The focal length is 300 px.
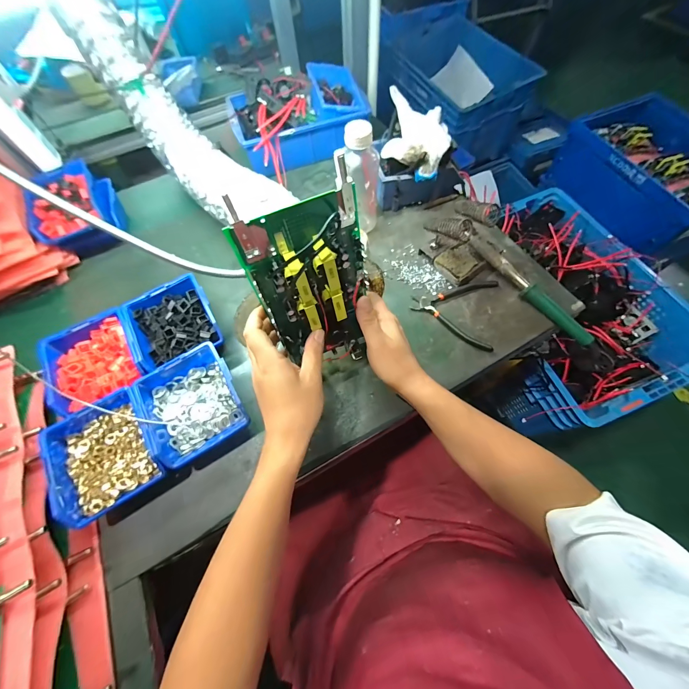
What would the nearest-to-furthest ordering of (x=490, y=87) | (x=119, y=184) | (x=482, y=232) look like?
(x=482, y=232) < (x=490, y=87) < (x=119, y=184)

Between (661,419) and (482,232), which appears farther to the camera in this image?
(661,419)

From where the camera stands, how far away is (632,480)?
4.010 feet

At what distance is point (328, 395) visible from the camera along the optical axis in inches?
18.03

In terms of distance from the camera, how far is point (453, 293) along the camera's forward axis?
51.7 cm

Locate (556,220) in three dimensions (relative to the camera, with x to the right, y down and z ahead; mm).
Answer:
(589, -344, 832)

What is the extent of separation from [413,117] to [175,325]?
1.777 ft

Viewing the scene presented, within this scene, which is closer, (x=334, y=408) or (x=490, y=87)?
(x=334, y=408)

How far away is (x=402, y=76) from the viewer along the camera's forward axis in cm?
133.0

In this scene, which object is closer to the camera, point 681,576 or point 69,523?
point 681,576

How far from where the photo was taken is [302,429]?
31.8 cm

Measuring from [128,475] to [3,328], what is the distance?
0.423 m

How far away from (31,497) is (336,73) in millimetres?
942

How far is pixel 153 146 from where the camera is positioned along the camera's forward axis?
643 mm

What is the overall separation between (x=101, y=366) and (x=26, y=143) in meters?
0.460

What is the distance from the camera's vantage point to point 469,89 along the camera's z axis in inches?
57.61

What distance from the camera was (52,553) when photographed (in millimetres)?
348

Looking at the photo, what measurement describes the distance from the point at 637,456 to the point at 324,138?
168.2cm

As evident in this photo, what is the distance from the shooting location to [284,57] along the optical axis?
904 millimetres

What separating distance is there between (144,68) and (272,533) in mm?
855

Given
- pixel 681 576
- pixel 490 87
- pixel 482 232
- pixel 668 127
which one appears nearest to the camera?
pixel 681 576

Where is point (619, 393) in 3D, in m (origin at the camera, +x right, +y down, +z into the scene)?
(0.608, 0.109, 0.661)

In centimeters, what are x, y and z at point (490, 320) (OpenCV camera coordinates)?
(24.5, -4.0, 50.3)
